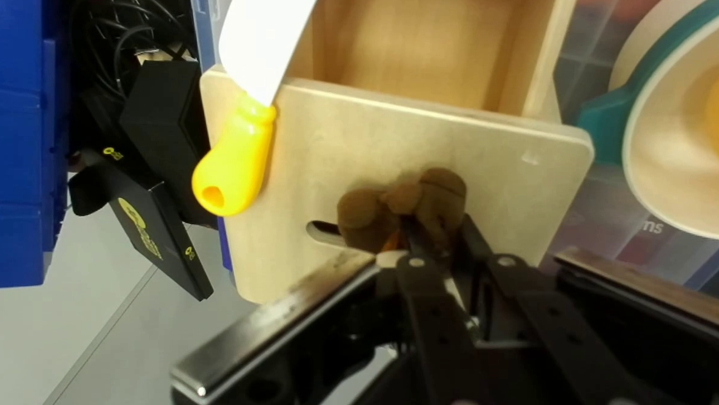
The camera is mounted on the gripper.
Input: I'd like the distance from the camera to the surface at 11,136. Use millimeters.
Output: 424 millimeters.
Input: is the drawer at 547,51 nearer to camera compared to the yellow-handled knife at 236,157
Output: Yep.
Input: Tell me if the brown plush at 366,220 is beyond 400 millimeters from the camera.
Output: Nope.
Input: does the surface at 584,204 sit further than 200 millimeters away from the lens
Output: Yep.
Input: Next: depth of the surface at 165,6 minus depth of the surface at 656,25. Use millimeters.
Output: 225 millimeters.
